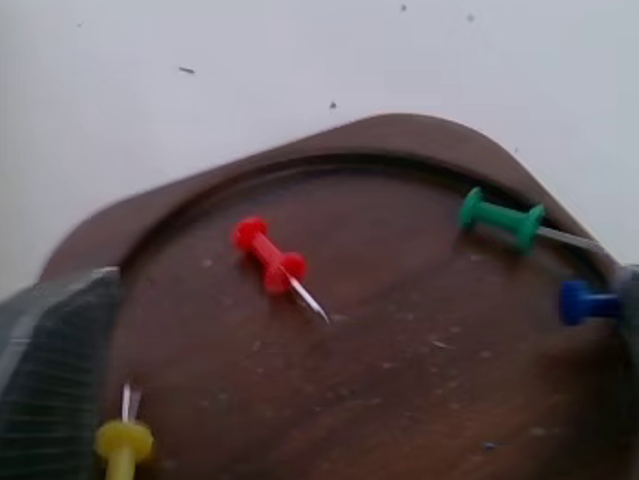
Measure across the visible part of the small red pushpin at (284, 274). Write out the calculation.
True size ≈ 2.4 cm
Opposite edges: (236, 226), (329, 319)
Size in the image = √((329 − 236)² + (319 − 226)²) = 132 px
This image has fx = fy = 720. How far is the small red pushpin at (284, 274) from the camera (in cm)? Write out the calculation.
Distance = focal length × true size ÷ size in the image = 720 × 2.4 ÷ 132 = 13.1 cm
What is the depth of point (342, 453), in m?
0.10
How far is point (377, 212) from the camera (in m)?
0.14
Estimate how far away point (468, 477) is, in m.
0.10
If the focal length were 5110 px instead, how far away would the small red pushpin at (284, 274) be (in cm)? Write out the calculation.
Distance = focal length × true size ÷ size in the image = 5110 × 2.4 ÷ 132 = 92.9 cm
